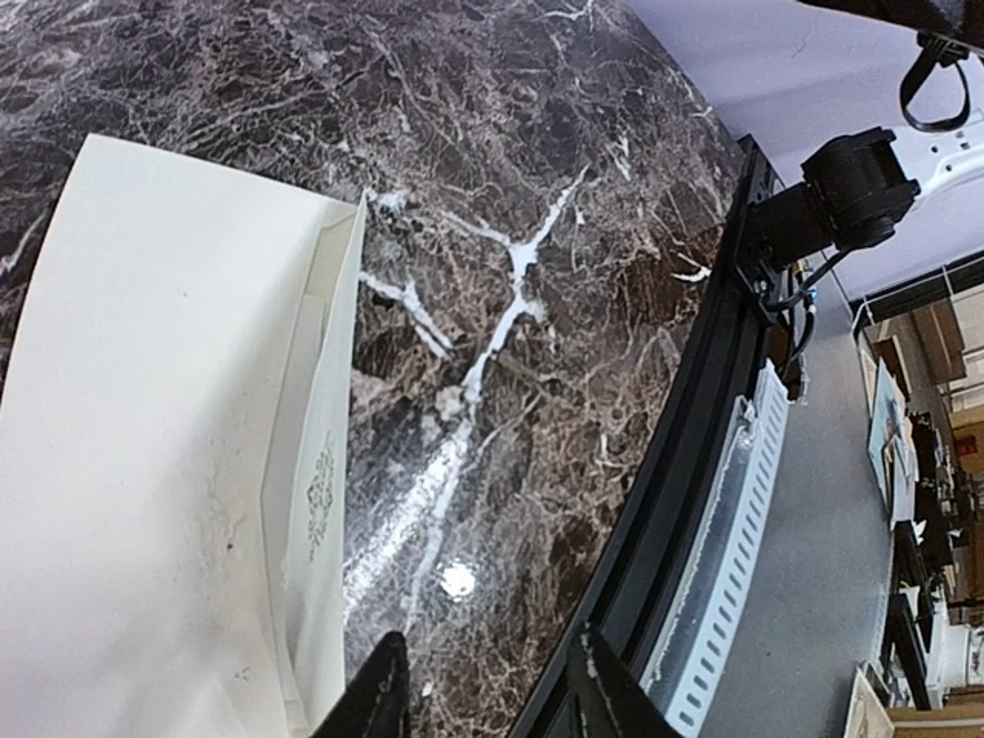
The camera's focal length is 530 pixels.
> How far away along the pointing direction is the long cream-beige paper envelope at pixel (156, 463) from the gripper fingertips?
1.8 inches
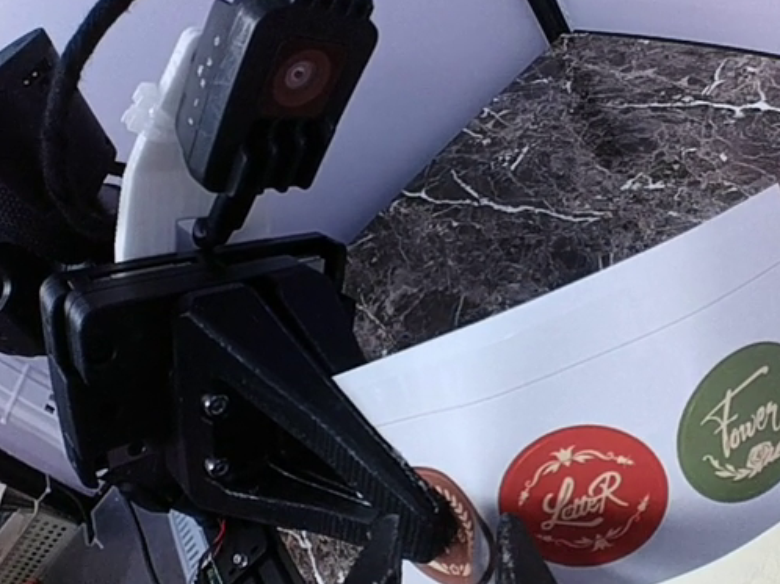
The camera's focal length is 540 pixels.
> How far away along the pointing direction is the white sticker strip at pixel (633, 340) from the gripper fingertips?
0.4 inches
